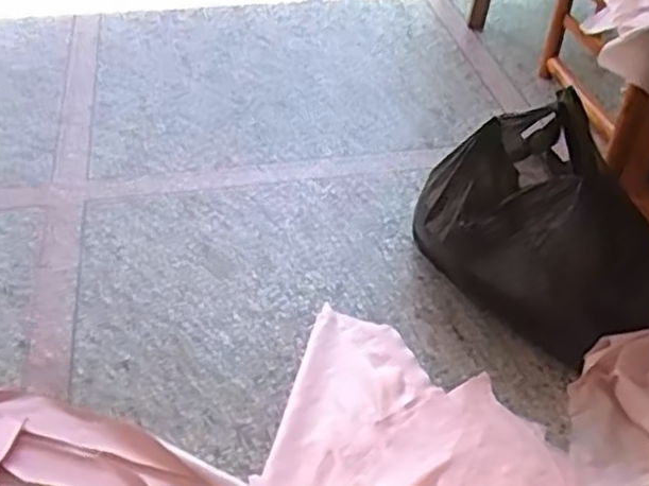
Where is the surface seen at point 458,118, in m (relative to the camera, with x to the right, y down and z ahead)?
(0.284, -0.265, 1.594)

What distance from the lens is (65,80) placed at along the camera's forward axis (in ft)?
5.486

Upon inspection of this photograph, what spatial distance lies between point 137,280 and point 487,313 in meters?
0.582

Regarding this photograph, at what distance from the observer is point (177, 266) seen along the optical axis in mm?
1286

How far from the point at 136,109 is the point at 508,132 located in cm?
87.4

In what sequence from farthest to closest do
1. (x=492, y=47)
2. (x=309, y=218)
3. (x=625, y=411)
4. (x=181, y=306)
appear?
(x=492, y=47) → (x=309, y=218) → (x=181, y=306) → (x=625, y=411)

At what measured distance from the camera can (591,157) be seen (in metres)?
1.030

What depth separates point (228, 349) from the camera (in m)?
1.163

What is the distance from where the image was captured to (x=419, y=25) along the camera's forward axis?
189.8 cm

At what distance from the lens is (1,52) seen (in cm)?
175.0

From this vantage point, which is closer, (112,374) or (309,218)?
(112,374)

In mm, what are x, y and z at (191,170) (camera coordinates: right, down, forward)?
(-266, -146, 1493)

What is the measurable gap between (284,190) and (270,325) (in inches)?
13.29

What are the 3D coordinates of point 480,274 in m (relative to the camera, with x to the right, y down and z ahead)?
(0.237, 0.048, 1.140)

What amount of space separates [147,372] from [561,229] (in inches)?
25.38

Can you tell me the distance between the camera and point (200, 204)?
140.3 cm

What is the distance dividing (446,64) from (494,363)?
0.895 m

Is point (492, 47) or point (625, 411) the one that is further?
point (492, 47)

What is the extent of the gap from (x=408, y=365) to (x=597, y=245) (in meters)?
0.326

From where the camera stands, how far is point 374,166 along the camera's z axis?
58.93 inches

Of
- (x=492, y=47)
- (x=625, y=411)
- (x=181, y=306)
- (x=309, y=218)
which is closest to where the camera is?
(x=625, y=411)

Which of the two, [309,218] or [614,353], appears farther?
[309,218]

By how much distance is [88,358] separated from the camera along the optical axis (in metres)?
1.134
